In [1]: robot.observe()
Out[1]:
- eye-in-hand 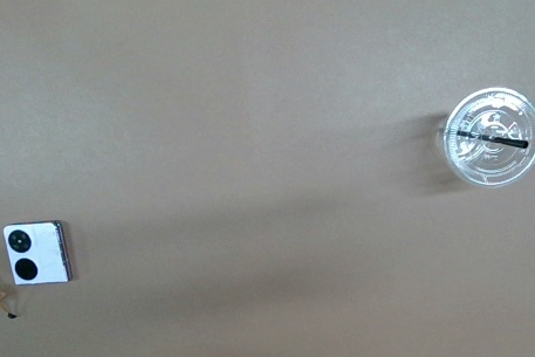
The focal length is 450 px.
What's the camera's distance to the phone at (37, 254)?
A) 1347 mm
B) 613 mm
B
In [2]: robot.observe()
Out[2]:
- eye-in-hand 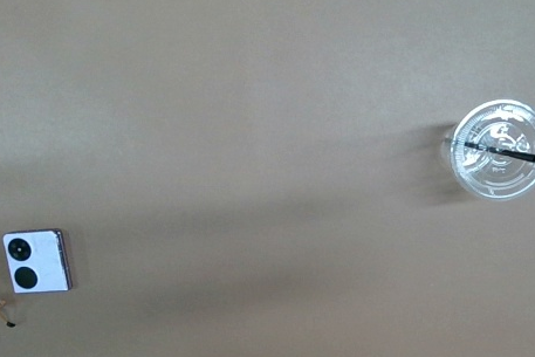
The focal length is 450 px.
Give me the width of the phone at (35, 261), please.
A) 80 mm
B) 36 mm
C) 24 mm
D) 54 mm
A
